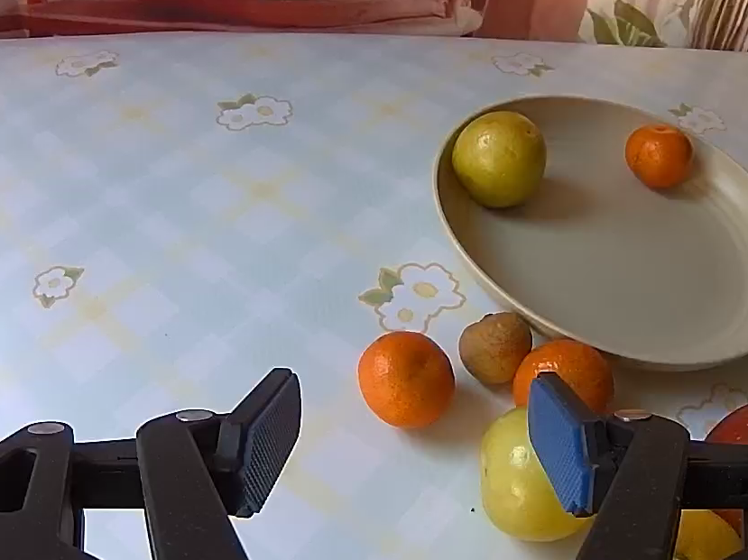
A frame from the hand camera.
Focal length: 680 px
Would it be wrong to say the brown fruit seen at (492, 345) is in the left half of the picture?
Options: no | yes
yes
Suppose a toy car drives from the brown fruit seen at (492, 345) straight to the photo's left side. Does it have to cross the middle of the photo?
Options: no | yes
yes
